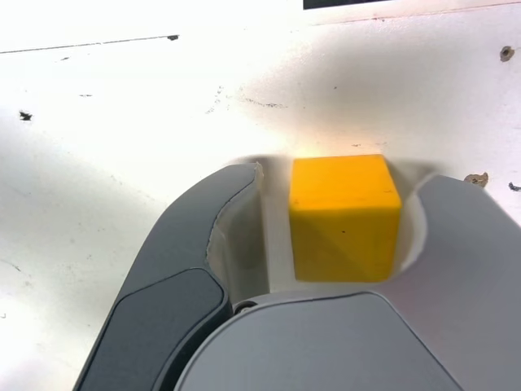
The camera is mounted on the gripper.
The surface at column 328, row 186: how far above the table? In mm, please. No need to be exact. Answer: 28
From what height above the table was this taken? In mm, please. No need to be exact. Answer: 136
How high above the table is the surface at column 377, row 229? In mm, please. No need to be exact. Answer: 43
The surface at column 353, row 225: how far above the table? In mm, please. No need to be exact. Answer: 43
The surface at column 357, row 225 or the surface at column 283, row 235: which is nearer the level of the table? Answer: surface at column 283, row 235
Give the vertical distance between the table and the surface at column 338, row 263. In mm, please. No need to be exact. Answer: 44
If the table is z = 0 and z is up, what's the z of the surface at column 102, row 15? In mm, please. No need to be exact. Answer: 0
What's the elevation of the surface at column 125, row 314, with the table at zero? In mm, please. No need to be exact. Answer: 97
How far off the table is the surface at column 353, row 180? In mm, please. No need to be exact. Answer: 25
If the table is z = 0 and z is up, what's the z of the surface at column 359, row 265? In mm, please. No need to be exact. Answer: 44
